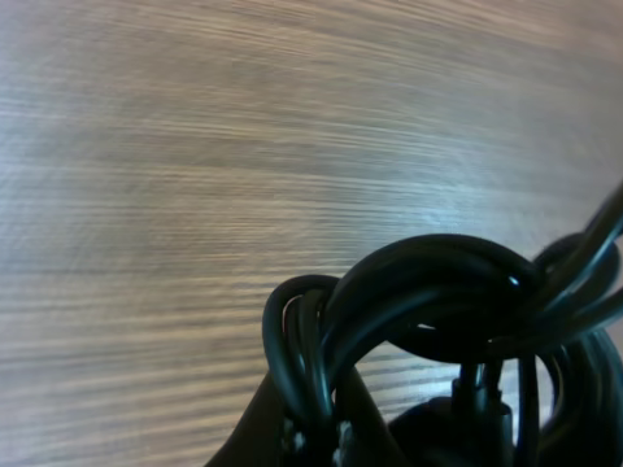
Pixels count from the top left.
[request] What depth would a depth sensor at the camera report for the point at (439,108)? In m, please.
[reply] 0.221
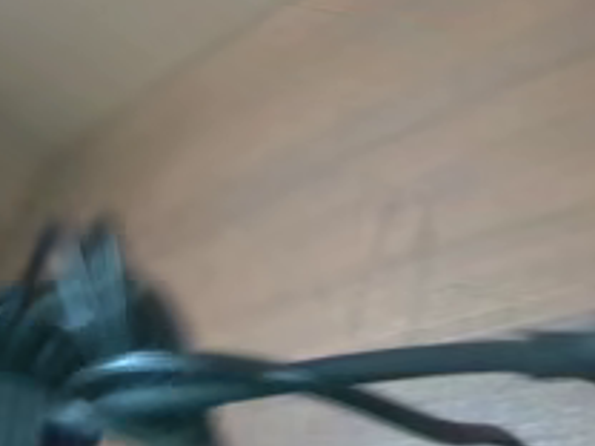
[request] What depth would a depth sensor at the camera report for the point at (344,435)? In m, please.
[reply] 0.435
